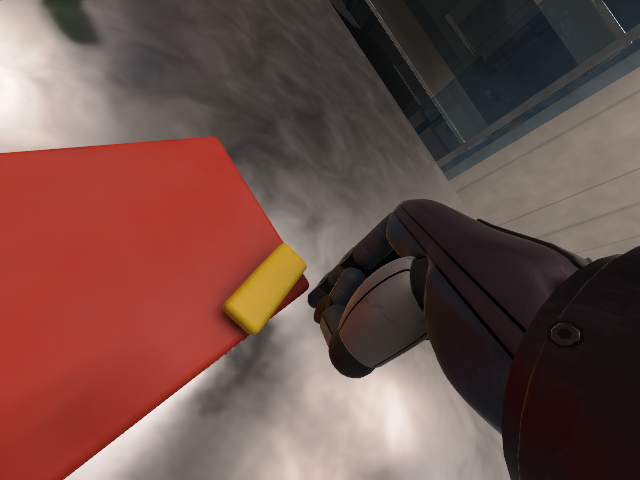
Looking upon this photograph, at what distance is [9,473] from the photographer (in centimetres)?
6.7

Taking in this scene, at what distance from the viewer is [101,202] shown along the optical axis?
4.10 inches

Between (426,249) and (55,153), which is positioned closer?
(426,249)

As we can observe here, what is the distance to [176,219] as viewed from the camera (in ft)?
0.392

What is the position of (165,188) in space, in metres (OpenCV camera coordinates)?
(-0.074, -0.025, 0.122)

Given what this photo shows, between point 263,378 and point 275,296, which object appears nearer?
point 275,296

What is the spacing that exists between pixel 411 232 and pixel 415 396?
0.232 metres

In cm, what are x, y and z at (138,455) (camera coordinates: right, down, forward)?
(-8.9, 10.6, 12.5)

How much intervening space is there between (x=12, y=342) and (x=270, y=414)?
0.138 meters

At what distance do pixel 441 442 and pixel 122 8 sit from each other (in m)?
0.502

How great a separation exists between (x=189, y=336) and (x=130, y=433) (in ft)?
0.243

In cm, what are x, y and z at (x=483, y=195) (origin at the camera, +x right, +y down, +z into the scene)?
(131.4, -35.8, 203.9)

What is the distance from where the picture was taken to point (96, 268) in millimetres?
95

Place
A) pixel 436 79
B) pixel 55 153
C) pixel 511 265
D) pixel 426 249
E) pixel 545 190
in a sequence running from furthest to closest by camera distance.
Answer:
pixel 545 190 > pixel 436 79 > pixel 55 153 > pixel 426 249 > pixel 511 265

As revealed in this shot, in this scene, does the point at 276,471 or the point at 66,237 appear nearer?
the point at 66,237

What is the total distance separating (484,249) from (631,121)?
2347 millimetres

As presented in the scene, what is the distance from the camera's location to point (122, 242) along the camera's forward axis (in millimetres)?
103

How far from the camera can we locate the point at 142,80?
212 mm

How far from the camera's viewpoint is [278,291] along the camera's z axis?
123 mm

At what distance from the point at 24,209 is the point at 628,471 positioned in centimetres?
15.3

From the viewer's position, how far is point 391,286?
0.075 meters

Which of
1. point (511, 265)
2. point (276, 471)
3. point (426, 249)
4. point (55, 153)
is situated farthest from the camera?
point (276, 471)

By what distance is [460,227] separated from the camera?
0.245ft
